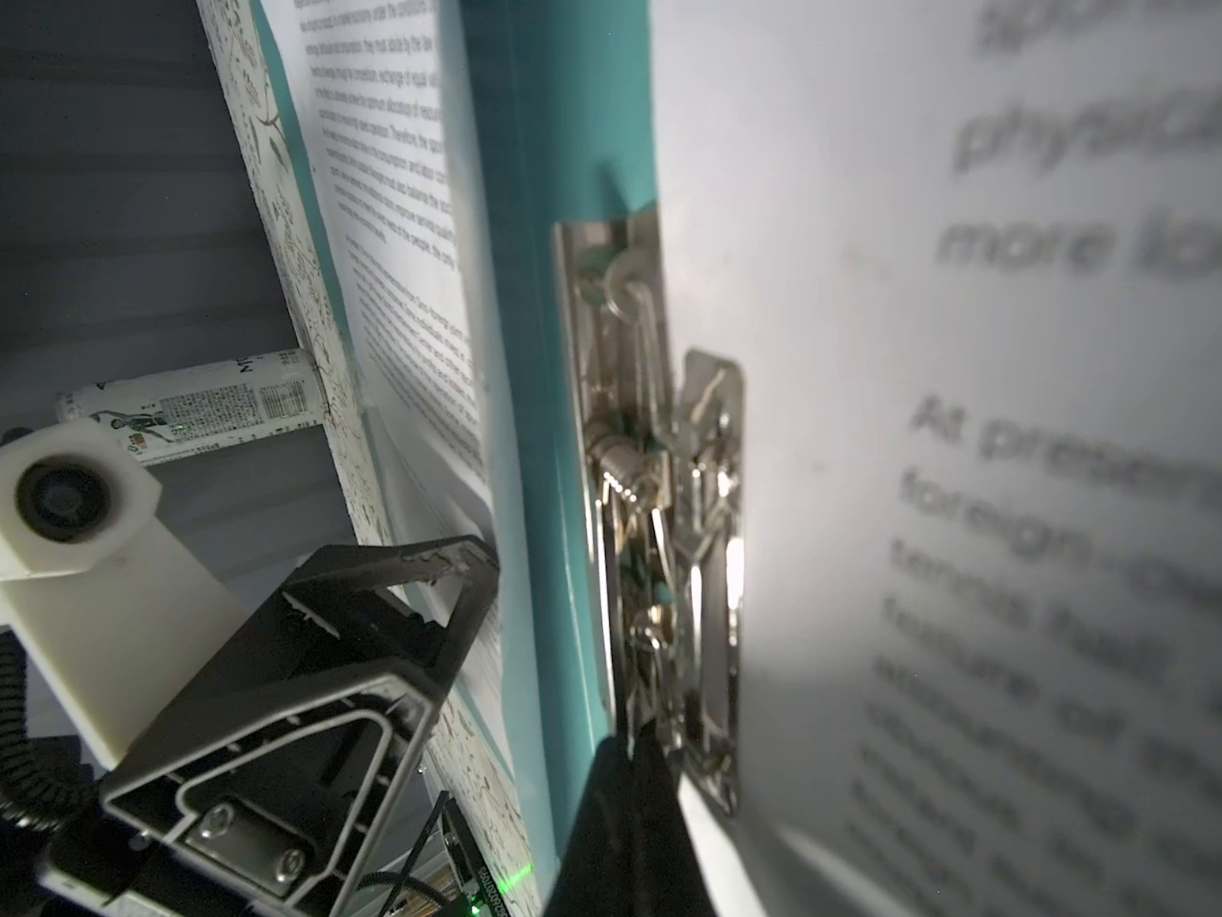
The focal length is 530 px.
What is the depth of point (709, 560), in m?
0.068
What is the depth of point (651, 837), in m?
0.069
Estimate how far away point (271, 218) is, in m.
0.380
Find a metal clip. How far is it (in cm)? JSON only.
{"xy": [662, 476], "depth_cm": 7.1}
